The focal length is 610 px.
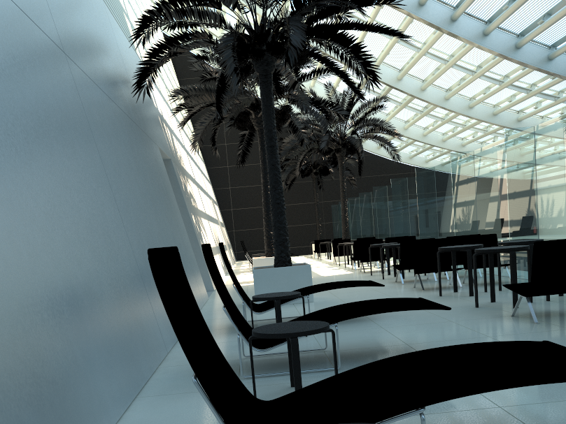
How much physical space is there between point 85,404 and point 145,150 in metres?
7.41

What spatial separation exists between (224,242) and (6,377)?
25.8 metres

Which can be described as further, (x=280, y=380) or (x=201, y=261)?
(x=201, y=261)

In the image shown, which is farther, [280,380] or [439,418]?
[280,380]

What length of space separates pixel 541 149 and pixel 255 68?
503cm

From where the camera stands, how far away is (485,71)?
19661mm

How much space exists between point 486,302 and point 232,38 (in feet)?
18.2

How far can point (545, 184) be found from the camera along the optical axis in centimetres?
1031

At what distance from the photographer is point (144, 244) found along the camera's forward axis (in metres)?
7.31

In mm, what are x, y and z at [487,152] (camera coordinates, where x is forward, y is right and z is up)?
(12741, 4153, 1181)

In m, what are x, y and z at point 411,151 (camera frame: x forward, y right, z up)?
(35.60, 7.31, 3.38)

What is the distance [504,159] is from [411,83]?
12097mm

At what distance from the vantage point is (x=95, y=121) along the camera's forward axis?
6.93 meters

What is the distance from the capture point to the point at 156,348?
5955mm

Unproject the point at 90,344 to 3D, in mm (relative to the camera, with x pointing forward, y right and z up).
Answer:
(3995, -1289, -880)

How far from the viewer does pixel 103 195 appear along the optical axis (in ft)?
19.6

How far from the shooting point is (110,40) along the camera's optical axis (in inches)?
421

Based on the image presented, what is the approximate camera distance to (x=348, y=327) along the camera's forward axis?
23.9 ft

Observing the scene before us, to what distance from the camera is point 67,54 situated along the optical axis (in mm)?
6657

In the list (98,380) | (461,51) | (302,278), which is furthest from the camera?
(461,51)

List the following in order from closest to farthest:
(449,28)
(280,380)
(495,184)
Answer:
(280,380), (495,184), (449,28)

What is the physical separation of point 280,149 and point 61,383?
72.4ft

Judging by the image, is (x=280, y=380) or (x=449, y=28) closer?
(x=280, y=380)
